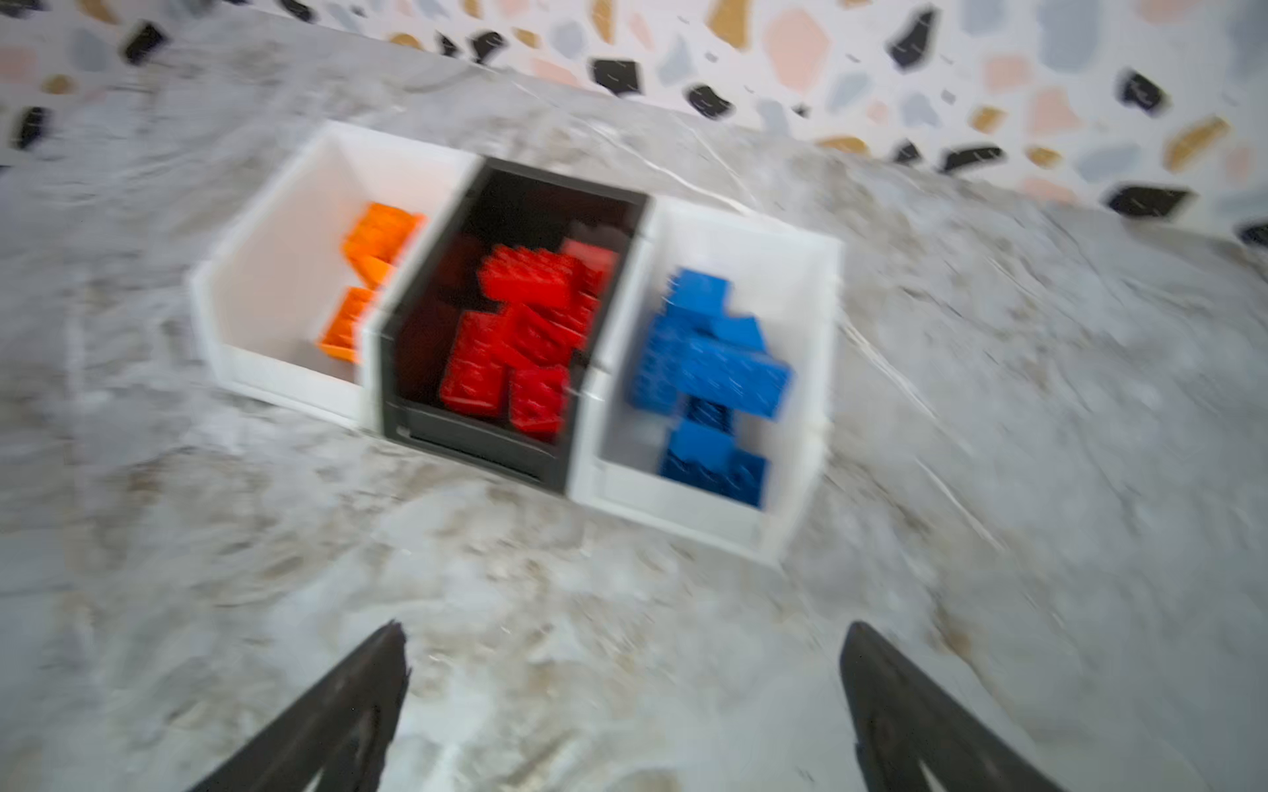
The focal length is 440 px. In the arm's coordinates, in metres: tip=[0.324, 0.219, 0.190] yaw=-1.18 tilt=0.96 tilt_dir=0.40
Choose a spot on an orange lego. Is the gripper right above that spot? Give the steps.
Orange lego: at (337, 342)
Going straight down, the gripper lands at: (624, 645)
Offset right in the image ~ -0.197 m
Offset up in the image ~ 0.174 m
Image right, in the arm's axes = (cos(yaw), sin(yaw)) = (cos(-1.18), sin(-1.18)) = (0.381, -0.925)
Image up, in the arm's axes = (-sin(yaw), cos(yaw)) = (0.925, 0.381)
Move = offset right * image right + offset up * image up = -0.197 * (0.381, -0.925) + 0.174 * (0.925, 0.381) = (0.086, 0.249) m
Goal = tip + move = (0.324, 0.219) + (0.086, 0.249) = (0.410, 0.468) m
Distance to move = sqrt(0.086**2 + 0.249**2) = 0.263 m
Lined up (within 0.02 m)? 0.263 >= 0.02, so no
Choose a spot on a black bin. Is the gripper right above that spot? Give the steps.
Black bin: at (530, 207)
Going straight down, the gripper lands at: (624, 645)
Offset right in the image ~ -0.063 m
Offset up in the image ~ 0.255 m
Image right, in the arm's axes = (cos(yaw), sin(yaw)) = (cos(-1.18), sin(-1.18)) = (0.381, -0.925)
Image up, in the arm's axes = (-sin(yaw), cos(yaw)) = (0.925, 0.381)
Move = offset right * image right + offset up * image up = -0.063 * (0.381, -0.925) + 0.255 * (0.925, 0.381) = (0.212, 0.155) m
Goal = tip + move = (0.324, 0.219) + (0.212, 0.155) = (0.536, 0.374) m
Distance to move = sqrt(0.212**2 + 0.155**2) = 0.263 m
Lined up (within 0.02 m)? 0.263 >= 0.02, so no
